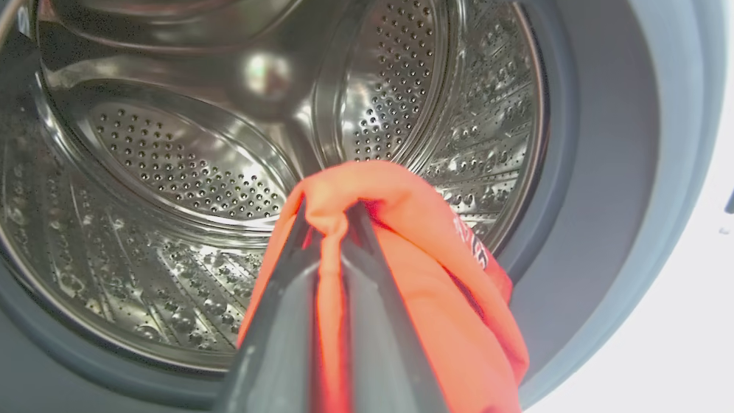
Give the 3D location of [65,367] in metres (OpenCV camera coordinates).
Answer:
(-0.161, 0.087, 0.183)

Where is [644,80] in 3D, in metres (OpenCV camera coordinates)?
(0.100, -0.046, 0.133)

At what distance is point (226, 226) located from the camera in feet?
1.770

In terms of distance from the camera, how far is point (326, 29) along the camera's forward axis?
43.1cm

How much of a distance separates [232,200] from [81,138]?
20.4 centimetres

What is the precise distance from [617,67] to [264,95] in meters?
0.390

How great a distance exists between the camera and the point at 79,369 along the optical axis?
19.2cm

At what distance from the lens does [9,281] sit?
0.167 meters

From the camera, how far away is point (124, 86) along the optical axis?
398 millimetres

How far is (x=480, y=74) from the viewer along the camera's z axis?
46.0 centimetres

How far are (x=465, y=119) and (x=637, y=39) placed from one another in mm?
373

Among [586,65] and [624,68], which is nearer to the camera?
[624,68]

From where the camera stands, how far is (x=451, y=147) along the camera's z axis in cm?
50.8

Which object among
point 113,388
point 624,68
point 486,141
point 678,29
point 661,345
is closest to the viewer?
point 678,29

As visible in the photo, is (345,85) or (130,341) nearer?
(130,341)

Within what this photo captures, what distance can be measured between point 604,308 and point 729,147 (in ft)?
0.308

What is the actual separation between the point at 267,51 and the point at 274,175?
17.2cm

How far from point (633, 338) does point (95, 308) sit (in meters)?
0.344

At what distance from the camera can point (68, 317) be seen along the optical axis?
202 millimetres

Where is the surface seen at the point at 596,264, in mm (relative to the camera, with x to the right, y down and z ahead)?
(118, 30, 198)

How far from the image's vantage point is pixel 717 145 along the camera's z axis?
0.156m

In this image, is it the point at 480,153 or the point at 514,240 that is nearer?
the point at 514,240

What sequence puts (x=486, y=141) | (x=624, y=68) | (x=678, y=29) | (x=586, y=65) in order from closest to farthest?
(x=678, y=29) → (x=624, y=68) → (x=586, y=65) → (x=486, y=141)
